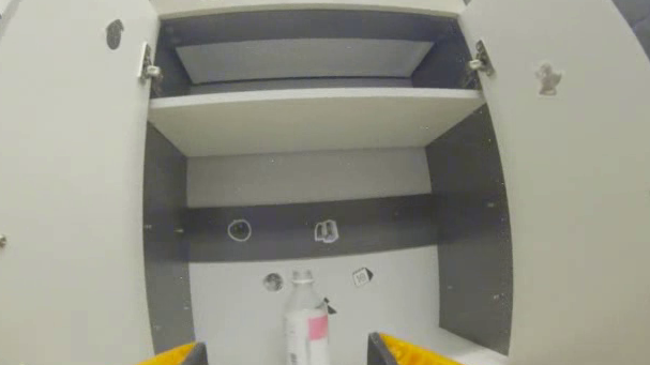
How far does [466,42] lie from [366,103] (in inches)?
8.39

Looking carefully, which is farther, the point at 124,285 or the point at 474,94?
the point at 474,94

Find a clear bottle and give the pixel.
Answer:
(306,336)

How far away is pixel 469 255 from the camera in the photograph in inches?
21.98

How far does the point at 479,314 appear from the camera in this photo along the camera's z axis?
20.05 inches

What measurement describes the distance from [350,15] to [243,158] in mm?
378

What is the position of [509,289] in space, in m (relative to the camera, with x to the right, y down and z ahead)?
(0.273, 0.176, 0.427)

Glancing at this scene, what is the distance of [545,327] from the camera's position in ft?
1.071

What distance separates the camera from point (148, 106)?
0.408 meters

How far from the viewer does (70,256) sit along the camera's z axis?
8.06 inches

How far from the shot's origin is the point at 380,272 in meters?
0.668

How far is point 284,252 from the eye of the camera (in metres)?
0.650

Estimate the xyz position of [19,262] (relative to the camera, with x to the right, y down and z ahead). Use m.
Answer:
(-0.185, 0.061, 0.144)

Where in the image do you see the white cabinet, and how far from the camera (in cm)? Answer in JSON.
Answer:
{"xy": [303, 122], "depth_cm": 52.7}

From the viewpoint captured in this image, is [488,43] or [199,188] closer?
[488,43]

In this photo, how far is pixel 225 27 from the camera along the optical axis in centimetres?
47.0

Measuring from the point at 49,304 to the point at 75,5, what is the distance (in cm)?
27.4

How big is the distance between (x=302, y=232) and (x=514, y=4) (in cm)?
57.3

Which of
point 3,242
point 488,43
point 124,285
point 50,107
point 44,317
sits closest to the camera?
point 3,242
